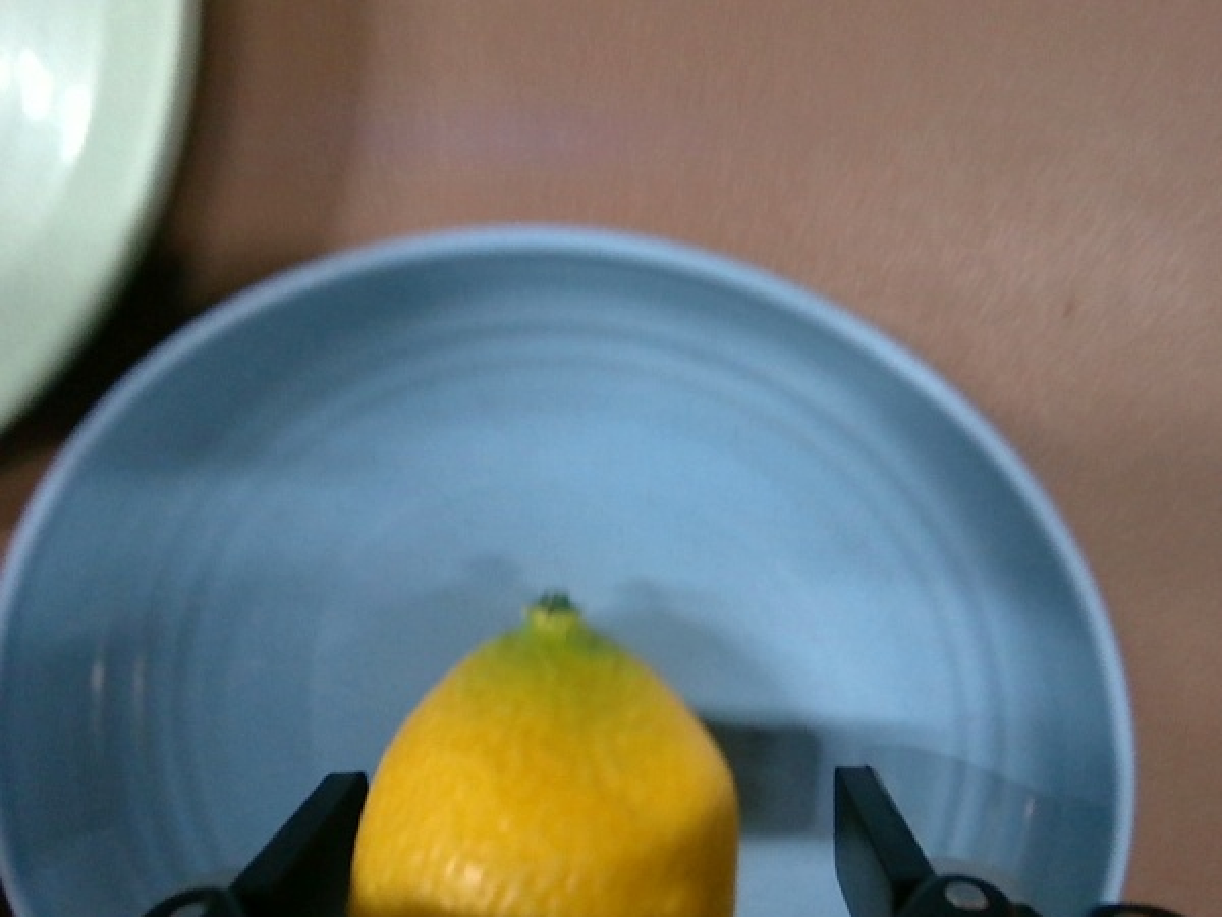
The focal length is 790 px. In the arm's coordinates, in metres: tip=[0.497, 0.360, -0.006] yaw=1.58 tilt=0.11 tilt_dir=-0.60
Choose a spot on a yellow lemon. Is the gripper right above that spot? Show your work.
Yellow lemon: pixel (552, 818)
Going straight down, the gripper lands at: (604, 779)
Offset right in the picture ≈ -0.001 m
Offset up in the picture ≈ 0.028 m, ignoring height (the point only appears below the landing spot because of the viewpoint)
Picture right, in the arm's axes = (cos(yaw), sin(yaw)) = (cos(1.58), sin(1.58)) = (-0.009, 1.000)
Picture up, in the arm's axes = (-sin(yaw), cos(yaw)) = (-1.000, -0.009)
Move = offset right × picture right + offset up × picture up = -0.001 × (-0.009, 1.000) + 0.028 × (-1.000, -0.009) = (-0.028, -0.001) m
New position = tip + move = (0.497, 0.360) + (-0.028, -0.001) = (0.469, 0.359) m
Length of the move = √((-0.028)² + (-0.001)²) = 0.028 m
Lined up (within 0.02 m)? 0.028 ≥ 0.02, so no
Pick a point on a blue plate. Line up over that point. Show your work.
Blue plate: pixel (815, 469)
Going straight down, the gripper lands at: (604, 779)
Offset right in the picture ≈ 0.039 m
Offset up in the picture ≈ 0.068 m
Picture right, in the arm's axes = (cos(yaw), sin(yaw)) = (cos(1.58), sin(1.58)) = (-0.009, 1.000)
Picture up, in the arm's axes = (-sin(yaw), cos(yaw)) = (-1.000, -0.009)
Move = offset right × picture right + offset up × picture up = 0.039 × (-0.009, 1.000) + 0.068 × (-1.000, -0.009) = (-0.068, 0.038) m
New position = tip + move = (0.497, 0.360) + (-0.068, 0.038) = (0.429, 0.398) m
Length of the move = √((-0.068)² + 0.038²) = 0.078 m
Lined up before the move (within 0.02 m)? 0.078 ≥ 0.02, so no
